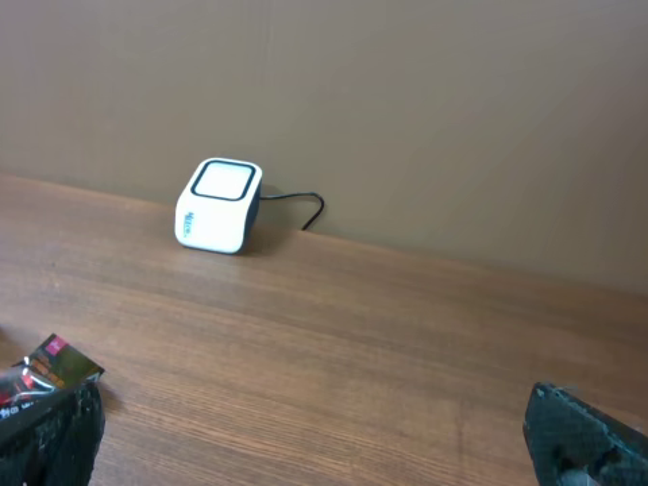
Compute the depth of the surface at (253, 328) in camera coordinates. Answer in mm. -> 423
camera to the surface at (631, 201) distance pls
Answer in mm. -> 570
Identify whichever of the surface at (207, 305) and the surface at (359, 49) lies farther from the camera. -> surface at (359, 49)
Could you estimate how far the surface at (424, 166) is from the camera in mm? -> 599
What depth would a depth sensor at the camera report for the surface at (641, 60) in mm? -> 505
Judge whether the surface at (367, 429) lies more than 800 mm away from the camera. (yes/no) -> No
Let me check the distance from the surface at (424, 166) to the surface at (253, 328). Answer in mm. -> 328
